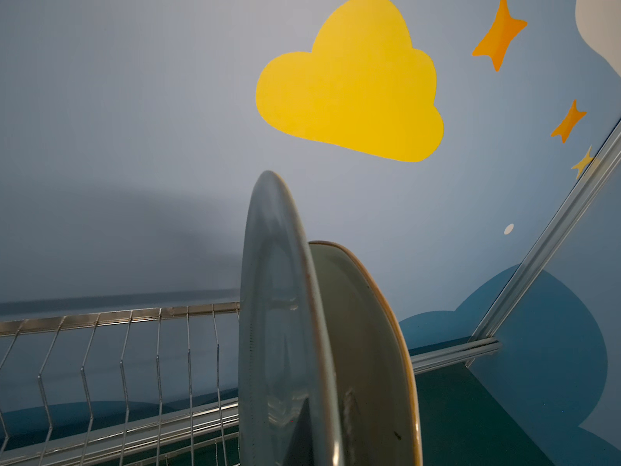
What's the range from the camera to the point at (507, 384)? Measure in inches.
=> 26.5 in
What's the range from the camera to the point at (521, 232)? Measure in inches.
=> 22.5 in
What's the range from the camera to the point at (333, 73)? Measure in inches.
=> 11.1 in
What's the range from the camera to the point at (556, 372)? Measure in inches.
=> 22.8 in
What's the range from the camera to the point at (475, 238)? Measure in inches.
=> 20.3 in
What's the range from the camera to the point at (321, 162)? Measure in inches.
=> 12.7 in
